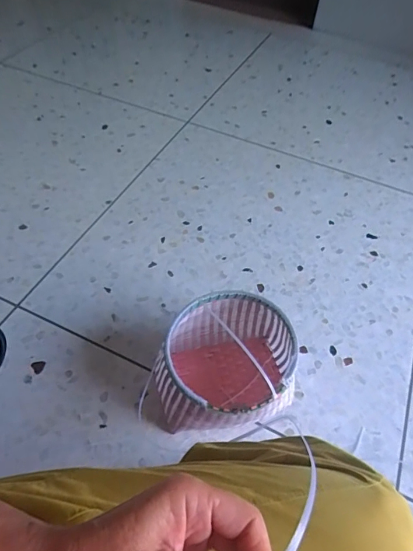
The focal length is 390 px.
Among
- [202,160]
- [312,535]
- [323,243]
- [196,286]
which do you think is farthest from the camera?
[202,160]

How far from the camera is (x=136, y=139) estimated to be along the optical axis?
1389 mm

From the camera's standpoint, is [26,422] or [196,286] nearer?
[26,422]

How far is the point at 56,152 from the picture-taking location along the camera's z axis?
133.8 centimetres

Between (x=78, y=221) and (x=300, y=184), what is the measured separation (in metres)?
0.696

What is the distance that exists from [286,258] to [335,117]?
793 millimetres

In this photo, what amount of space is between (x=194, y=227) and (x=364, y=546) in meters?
0.916

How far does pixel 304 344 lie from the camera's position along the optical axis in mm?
913

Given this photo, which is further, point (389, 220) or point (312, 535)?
point (389, 220)

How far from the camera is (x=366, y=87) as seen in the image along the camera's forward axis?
1.690m

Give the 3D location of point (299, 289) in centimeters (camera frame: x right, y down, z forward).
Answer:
(24.0, 3.5, 101.0)

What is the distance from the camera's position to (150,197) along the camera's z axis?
120.1 centimetres

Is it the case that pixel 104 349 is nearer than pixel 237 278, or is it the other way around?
pixel 104 349

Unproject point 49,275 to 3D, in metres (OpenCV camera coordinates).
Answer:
(-0.402, -0.001, 1.005)

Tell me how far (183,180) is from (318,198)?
0.429 meters

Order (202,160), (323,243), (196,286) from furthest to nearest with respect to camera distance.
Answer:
(202,160) → (323,243) → (196,286)

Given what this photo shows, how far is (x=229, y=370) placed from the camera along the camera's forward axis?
84.7 centimetres

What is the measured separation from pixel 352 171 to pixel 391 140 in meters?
0.287

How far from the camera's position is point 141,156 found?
4.349 feet

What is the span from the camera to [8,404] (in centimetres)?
79.8

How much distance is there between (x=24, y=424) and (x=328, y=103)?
5.083 feet

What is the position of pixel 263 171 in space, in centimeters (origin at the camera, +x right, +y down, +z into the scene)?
(18.6, -33.9, 128.2)

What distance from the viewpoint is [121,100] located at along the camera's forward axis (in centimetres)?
156.9
